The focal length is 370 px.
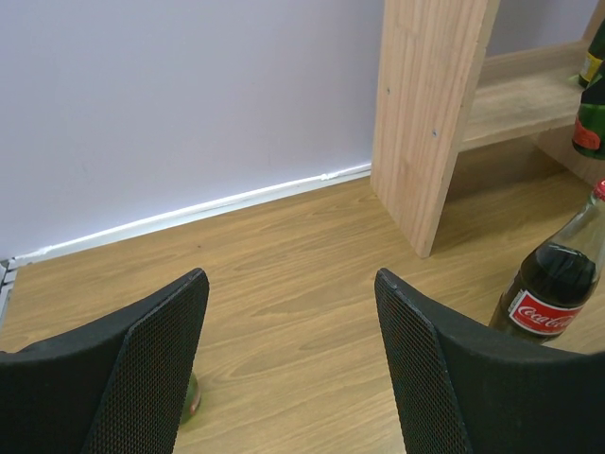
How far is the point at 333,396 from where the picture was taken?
1.478ft

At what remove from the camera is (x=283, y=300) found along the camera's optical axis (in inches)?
21.71

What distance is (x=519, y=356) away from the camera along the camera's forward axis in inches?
2.49

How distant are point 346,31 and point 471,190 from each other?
36.4cm

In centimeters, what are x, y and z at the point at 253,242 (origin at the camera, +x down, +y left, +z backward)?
(1.9, 8.8, -63.8)

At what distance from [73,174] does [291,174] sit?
1.244 feet

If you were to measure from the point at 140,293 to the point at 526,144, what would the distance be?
81.8 centimetres

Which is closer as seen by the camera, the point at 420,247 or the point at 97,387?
the point at 97,387

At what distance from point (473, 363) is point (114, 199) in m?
0.70

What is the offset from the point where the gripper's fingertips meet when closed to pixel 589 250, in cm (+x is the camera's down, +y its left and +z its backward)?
(-0.3, -24.4, -15.7)

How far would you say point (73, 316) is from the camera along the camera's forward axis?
553 millimetres

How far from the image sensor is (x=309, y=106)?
64.9 centimetres

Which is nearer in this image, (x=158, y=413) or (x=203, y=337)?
(x=158, y=413)

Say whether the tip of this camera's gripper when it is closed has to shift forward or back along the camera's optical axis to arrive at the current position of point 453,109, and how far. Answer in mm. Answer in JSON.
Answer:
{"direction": "forward", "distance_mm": 268}

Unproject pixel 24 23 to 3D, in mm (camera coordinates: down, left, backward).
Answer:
(-256, 346, -452)

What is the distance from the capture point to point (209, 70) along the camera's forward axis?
1.823ft

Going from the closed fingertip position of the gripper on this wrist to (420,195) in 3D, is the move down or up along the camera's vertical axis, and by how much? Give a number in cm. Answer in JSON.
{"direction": "up", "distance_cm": 7.2}

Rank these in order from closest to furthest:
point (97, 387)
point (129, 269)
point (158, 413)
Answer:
point (97, 387), point (158, 413), point (129, 269)

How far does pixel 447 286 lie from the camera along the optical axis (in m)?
0.55

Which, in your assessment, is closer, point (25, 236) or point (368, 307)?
point (368, 307)

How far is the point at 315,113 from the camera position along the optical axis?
662 millimetres

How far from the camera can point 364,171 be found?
0.76m

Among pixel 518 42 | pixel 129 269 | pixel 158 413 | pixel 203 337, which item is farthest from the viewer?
pixel 518 42

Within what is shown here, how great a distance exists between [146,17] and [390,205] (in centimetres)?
46.2

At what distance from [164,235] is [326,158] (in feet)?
1.12

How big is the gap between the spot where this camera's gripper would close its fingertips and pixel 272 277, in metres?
0.44

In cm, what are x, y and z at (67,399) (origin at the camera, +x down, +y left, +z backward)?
(2.9, 4.1, -6.4)
